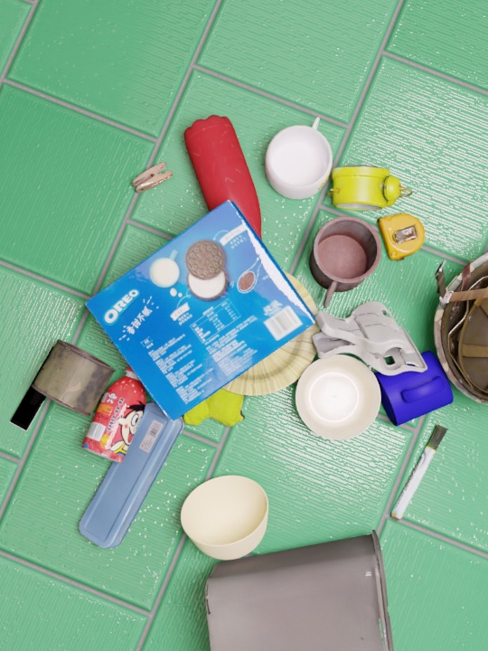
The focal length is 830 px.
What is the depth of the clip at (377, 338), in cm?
111.5
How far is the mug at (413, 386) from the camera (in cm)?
112.4
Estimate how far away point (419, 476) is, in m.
1.153
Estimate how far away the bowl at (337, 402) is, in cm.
114.7
